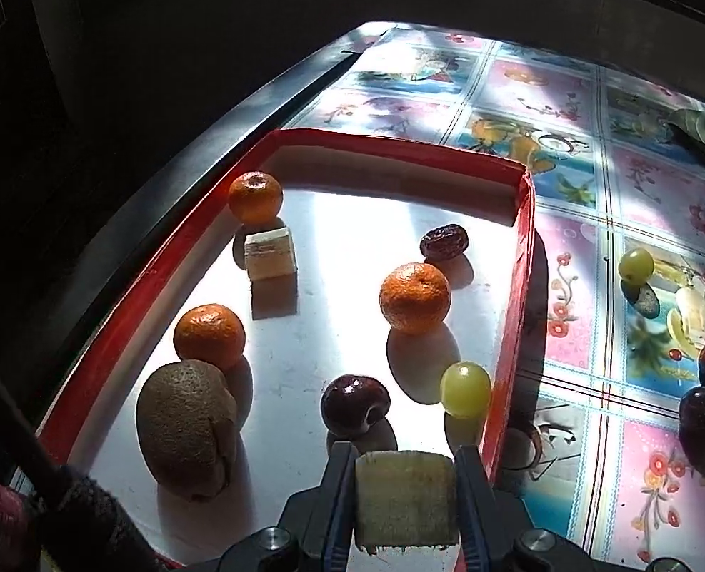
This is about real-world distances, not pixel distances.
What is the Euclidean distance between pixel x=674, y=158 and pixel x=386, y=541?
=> The vector from pixel x=674, y=158 to pixel x=386, y=541 has a length of 0.459 m.
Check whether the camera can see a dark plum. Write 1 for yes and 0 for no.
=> 1
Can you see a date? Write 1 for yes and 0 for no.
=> 1
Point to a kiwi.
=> x=186, y=428
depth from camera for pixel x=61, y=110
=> From the viewpoint of this photo, pixel x=61, y=110 is 1.306 m away.
